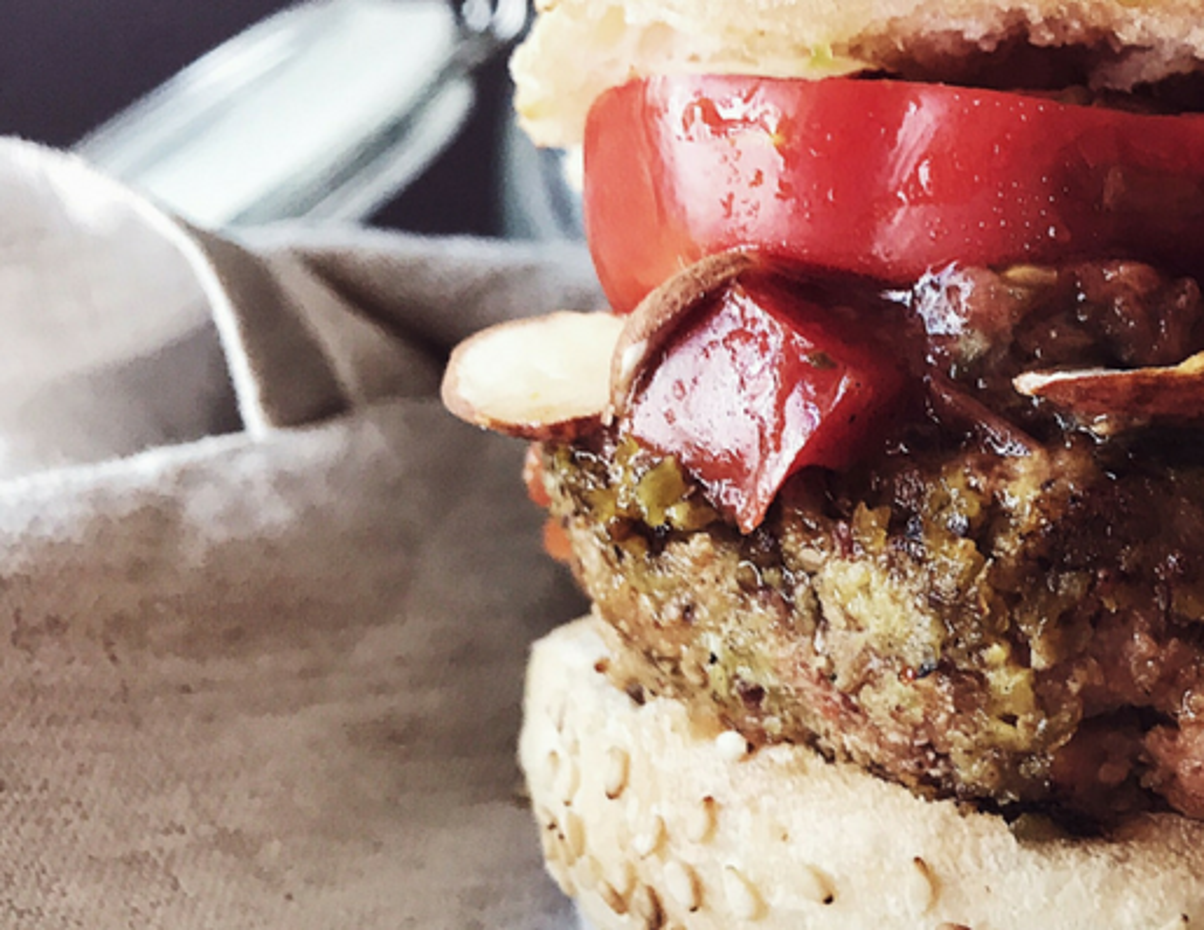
The range from the camera to the sliced almond seen at [534, 375] is 119mm.
The depth of pixel [831, 678] is 103mm.
distance from pixel [833, 66] to the sliced almond seen at [534, 375] is roughly 27mm
From the lens, pixel [718, 470] is about 104mm away.
The camera is separated from pixel [840, 314] by 103mm.
